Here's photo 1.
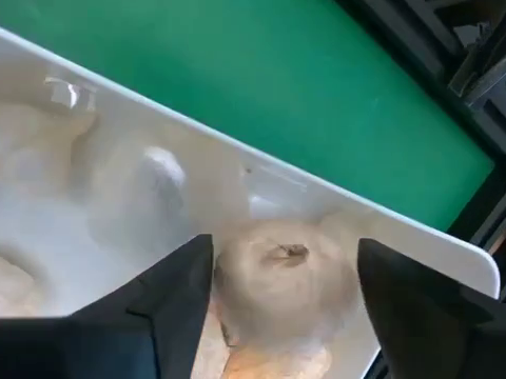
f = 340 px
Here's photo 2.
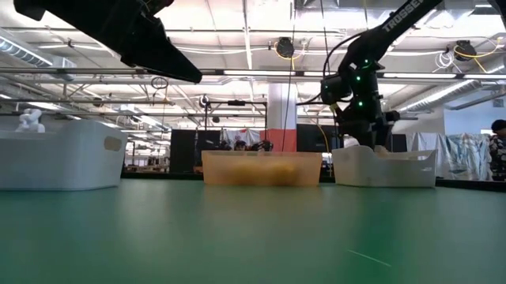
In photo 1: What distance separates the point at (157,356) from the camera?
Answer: I'd estimate 6.1 cm.
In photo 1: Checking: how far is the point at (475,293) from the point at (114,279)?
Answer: Around 14.2 cm.
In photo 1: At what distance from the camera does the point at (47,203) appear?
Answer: Close to 13.9 cm.
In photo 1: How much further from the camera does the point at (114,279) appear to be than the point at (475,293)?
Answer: Roughly 8.7 cm farther from the camera.
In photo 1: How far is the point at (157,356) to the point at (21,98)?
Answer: About 10.1 cm, straight-line.
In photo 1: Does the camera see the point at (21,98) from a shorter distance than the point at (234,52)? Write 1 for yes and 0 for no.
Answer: 1
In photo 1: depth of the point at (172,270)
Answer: The depth is 7.9 cm.
